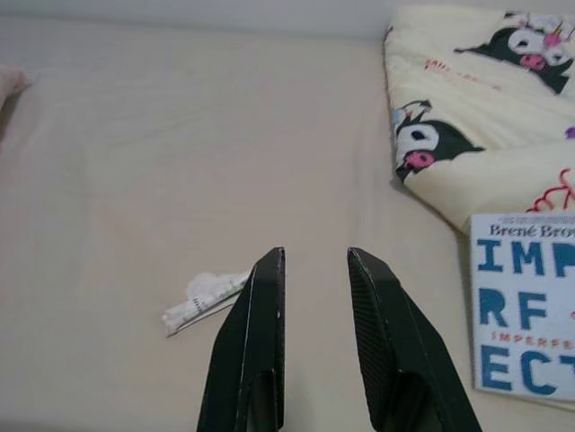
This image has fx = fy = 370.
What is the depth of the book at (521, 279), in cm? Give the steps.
True size ~ 19.8 cm
Opposite edges: (521, 213), (521, 397)
Apparent size = 397 - 213 = 184 px
Depth = focal length * true size / apparent size = 370 * 19.8 / 184 = 39.8 cm
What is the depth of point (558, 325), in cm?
35.9
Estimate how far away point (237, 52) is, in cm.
84.3
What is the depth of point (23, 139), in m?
0.610
